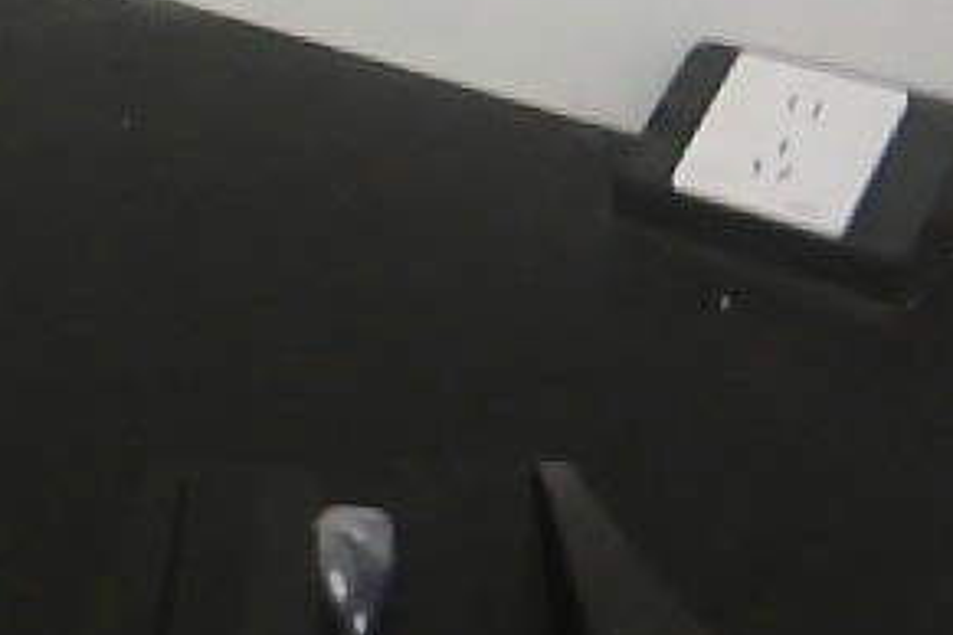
**Question:** How wide should I open the fingers to get around the wall socket seen at (x=790, y=142)?
**Answer:** 84 mm

**Question:** How far into the scene is the wall socket seen at (x=790, y=142), counting from the camera?
**Answer:** Its depth is about 772 mm.

